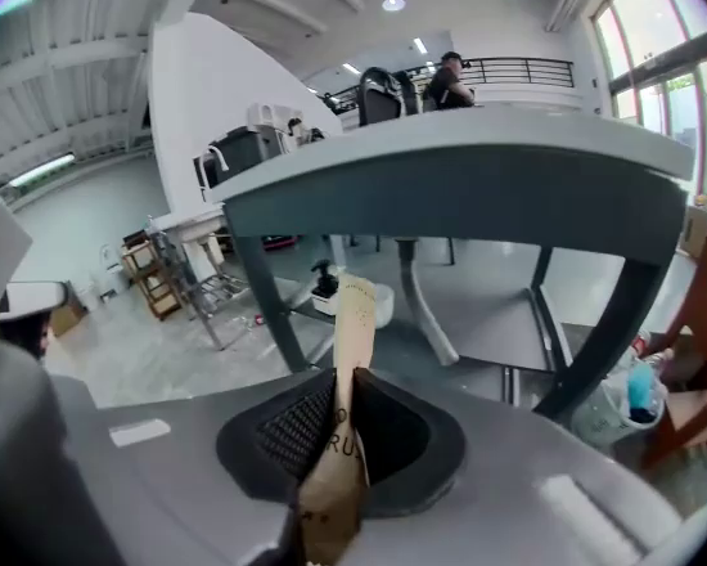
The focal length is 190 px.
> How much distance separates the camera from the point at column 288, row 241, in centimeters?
I'd say 153.1 centimeters.
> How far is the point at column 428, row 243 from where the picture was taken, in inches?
Looks like 44.9 inches.
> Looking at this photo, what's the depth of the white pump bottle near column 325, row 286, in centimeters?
47.9 centimeters, roughly.
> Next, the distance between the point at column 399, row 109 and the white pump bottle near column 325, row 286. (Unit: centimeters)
Somewhere around 145.5 centimeters.
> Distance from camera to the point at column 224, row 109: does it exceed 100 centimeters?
Yes
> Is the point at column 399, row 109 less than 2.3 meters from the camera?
Yes
